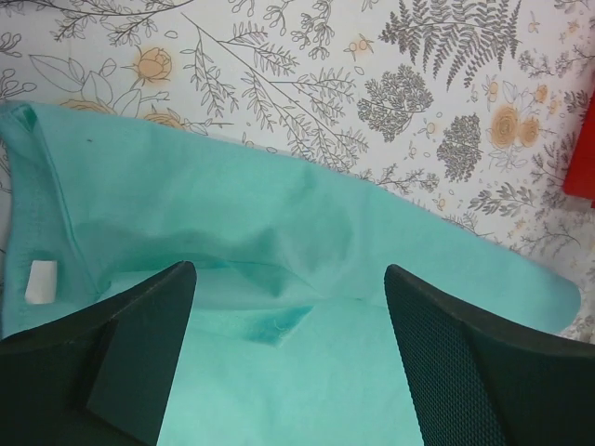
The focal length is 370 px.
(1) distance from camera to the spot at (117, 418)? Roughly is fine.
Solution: Roughly 9 cm.
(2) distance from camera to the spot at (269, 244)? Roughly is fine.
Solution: Roughly 26 cm.
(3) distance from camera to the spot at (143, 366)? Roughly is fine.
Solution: Roughly 10 cm.
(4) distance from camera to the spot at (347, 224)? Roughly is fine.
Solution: Roughly 29 cm.
